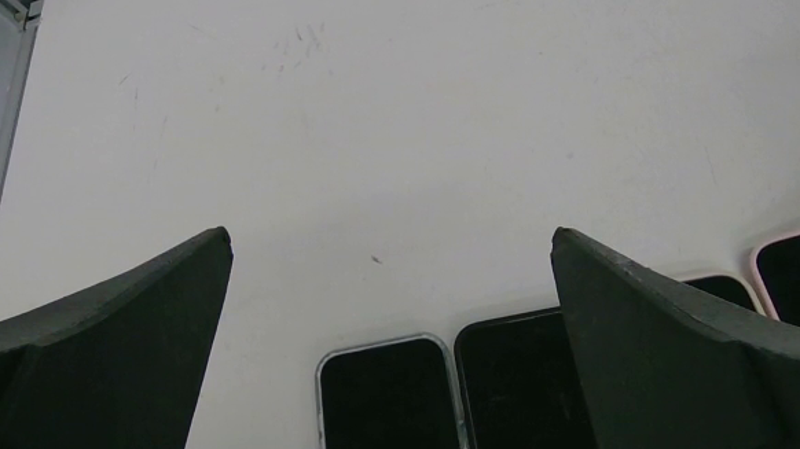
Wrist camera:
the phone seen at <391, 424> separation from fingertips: 164mm
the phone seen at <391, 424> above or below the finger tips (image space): below
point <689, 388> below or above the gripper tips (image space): below
